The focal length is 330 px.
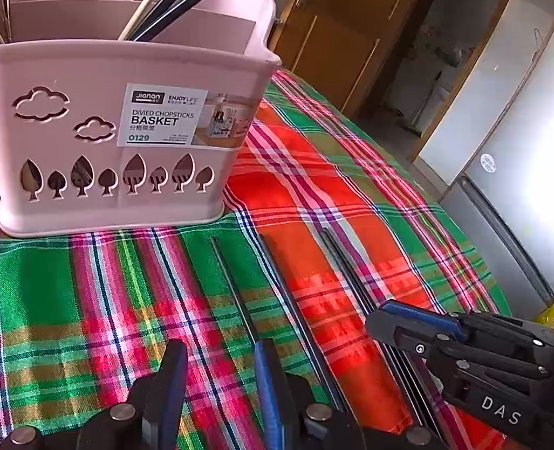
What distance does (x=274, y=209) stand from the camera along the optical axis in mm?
240

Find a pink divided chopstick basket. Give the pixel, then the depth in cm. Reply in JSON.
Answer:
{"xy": [120, 139], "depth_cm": 14.2}

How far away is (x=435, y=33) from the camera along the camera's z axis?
2.901 metres

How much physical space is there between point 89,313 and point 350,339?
146 mm

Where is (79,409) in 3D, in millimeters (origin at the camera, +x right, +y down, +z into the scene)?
(-78, 74, 101)

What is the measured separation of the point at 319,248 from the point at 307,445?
0.565ft

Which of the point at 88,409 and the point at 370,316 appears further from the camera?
the point at 370,316

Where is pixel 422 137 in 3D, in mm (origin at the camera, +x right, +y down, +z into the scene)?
(1318, -802, 2706)

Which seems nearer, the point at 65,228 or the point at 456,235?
the point at 65,228

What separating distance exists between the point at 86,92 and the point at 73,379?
0.407 ft

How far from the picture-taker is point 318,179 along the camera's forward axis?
302mm

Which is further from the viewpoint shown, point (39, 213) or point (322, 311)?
point (322, 311)

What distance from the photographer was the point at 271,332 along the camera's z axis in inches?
6.67

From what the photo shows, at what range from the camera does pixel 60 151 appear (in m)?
0.130

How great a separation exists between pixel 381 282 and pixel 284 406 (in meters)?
0.177

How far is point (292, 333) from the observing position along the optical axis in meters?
0.174

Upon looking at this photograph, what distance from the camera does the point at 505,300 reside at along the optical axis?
315 mm

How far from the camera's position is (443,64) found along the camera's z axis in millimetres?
3287
